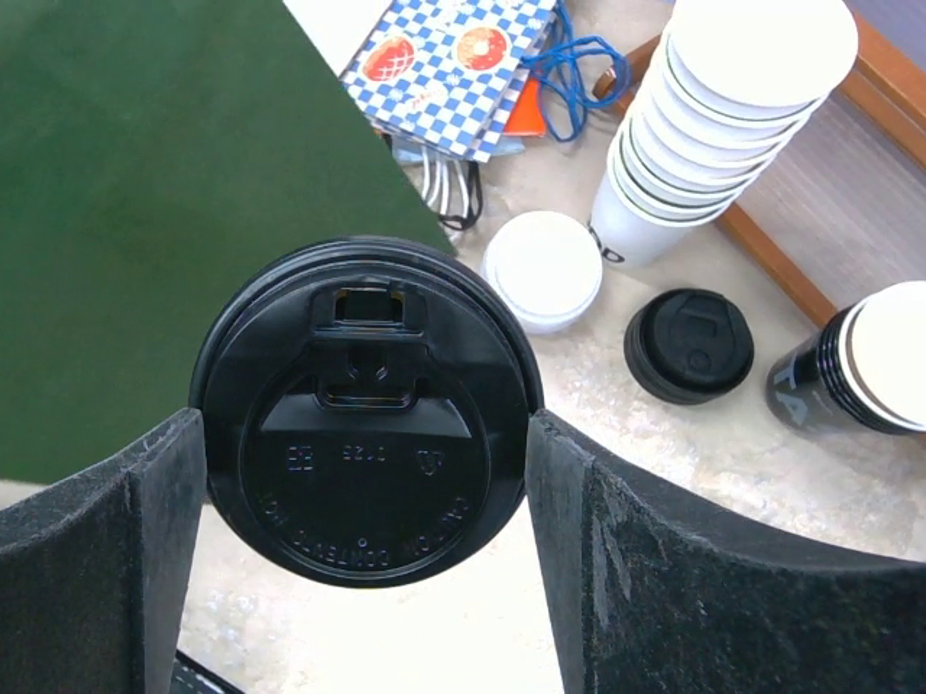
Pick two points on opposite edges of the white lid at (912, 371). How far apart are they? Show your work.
True size ≈ 8.4 cm
Edge pixels: (912, 282), (912, 421)
Size in the image = 421 − 282 = 139 px
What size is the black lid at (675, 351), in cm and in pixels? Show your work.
True size ≈ 8.9 cm
Edge pixels: (631, 371), (744, 321)
Size in the image = √((744 − 631)² + (371 − 321)²) = 124 px
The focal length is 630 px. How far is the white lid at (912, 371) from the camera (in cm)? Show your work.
Distance from the camera = focal length × true size / size in the image = 630 × 8.4 / 139 = 38.1 cm
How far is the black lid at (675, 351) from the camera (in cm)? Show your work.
Distance from the camera = focal length × true size / size in the image = 630 × 8.9 / 124 = 45.2 cm
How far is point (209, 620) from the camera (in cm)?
47.1
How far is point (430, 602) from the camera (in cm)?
46.5
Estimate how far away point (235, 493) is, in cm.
15.0
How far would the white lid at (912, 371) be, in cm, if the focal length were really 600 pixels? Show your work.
Distance from the camera = focal length × true size / size in the image = 600 × 8.4 / 139 = 36.3 cm
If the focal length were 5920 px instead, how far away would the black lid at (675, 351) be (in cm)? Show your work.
Distance from the camera = focal length × true size / size in the image = 5920 × 8.9 / 124 = 424.9 cm
